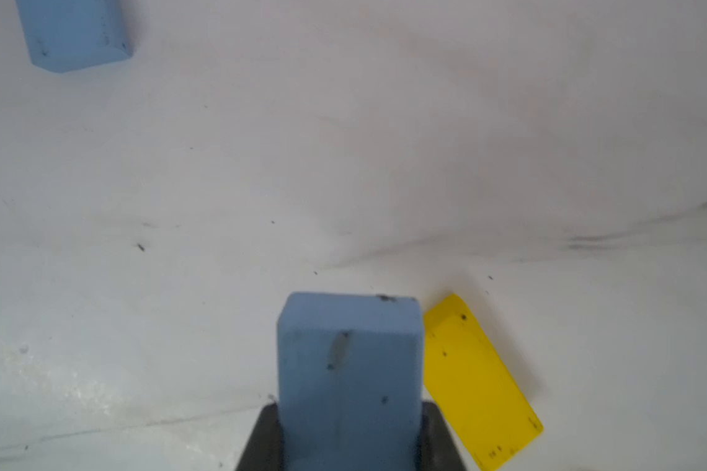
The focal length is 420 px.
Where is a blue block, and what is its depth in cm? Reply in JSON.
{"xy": [348, 341], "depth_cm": 7.7}
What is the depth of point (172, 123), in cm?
15.9
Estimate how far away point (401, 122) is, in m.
0.170
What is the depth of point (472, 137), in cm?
17.4
